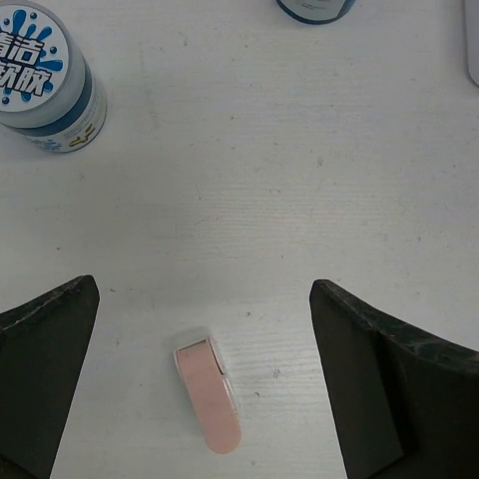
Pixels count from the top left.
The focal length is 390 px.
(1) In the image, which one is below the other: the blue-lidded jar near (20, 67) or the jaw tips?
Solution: The jaw tips
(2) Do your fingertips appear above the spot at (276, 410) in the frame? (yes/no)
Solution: Yes
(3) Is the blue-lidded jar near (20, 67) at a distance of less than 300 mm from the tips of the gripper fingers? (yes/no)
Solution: Yes
